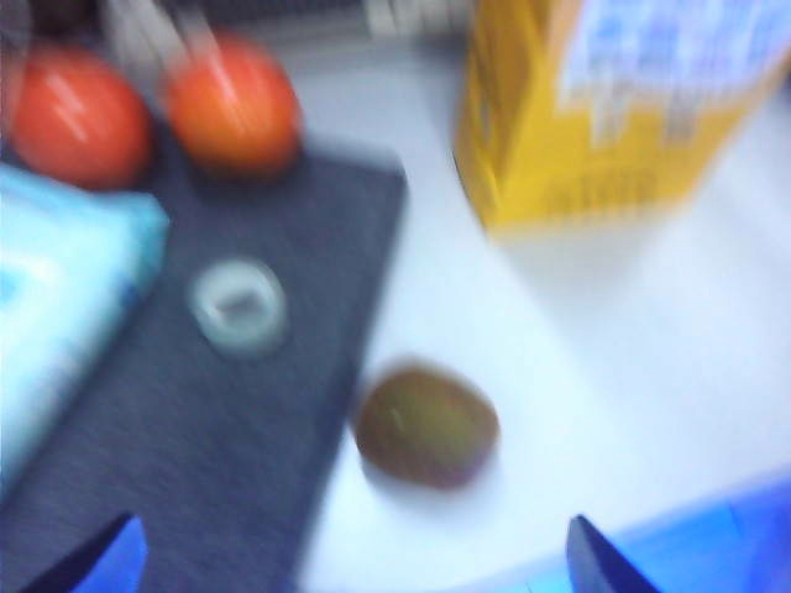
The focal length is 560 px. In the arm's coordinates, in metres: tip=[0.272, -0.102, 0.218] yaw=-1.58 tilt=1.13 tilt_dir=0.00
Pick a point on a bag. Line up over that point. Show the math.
Bag: at (618, 111)
Spot straight below the gripper: below the image
Gap right in the image: about 0.117 m
Gap up in the image: about 0.234 m
Image right, in the arm's axes = (cos(yaw), sin(yaw)) = (cos(-1.58), sin(-1.58)) = (-0.009, -1.000)
Image up, in the arm's axes = (-sin(yaw), cos(yaw)) = (1.000, -0.009)
Move = gap right * image right + gap up * image up = 0.117 * (-0.009, -1.000) + 0.234 * (1.000, -0.009) = (0.233, -0.119) m
Goal = tip + move = (0.272, -0.102) + (0.233, -0.119) = (0.505, -0.221) m
Length of the move = sqrt(0.233^2 + (-0.119)^2) = 0.262 m
Lined up already (within 0.02 m)? 0.262 >= 0.02, so no
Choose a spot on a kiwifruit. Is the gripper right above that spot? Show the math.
Kiwifruit: at (428, 423)
Spot straight below the gripper: below the image
Gap right in the image: about 0.017 m
Gap up in the image: about 0.078 m
Image right, in the arm's axes = (cos(yaw), sin(yaw)) = (cos(-1.58), sin(-1.58)) = (-0.009, -1.000)
Image up, in the arm's axes = (-sin(yaw), cos(yaw)) = (1.000, -0.009)
Move = gap right * image right + gap up * image up = 0.017 * (-0.009, -1.000) + 0.078 * (1.000, -0.009) = (0.078, -0.018) m
Goal = tip + move = (0.272, -0.102) + (0.078, -0.018) = (0.350, -0.120) m
Length of the move = sqrt(0.078^2 + (-0.018)^2) = 0.080 m
Lined up (within 0.02 m)? 0.080 >= 0.02, so no
